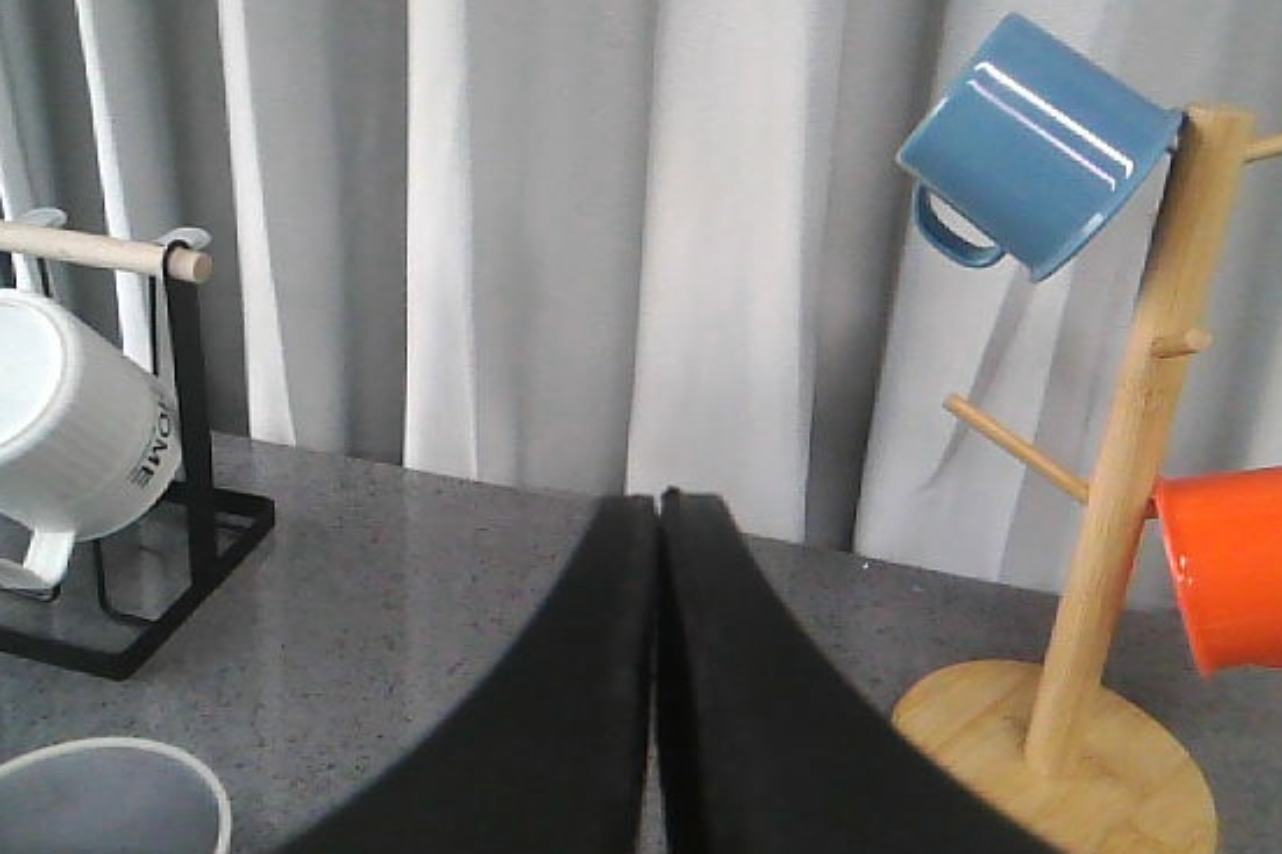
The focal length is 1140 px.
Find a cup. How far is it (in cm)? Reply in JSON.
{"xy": [1036, 143], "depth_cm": 37.2}
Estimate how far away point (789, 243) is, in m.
0.570
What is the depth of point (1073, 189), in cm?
36.9
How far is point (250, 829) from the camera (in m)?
0.438
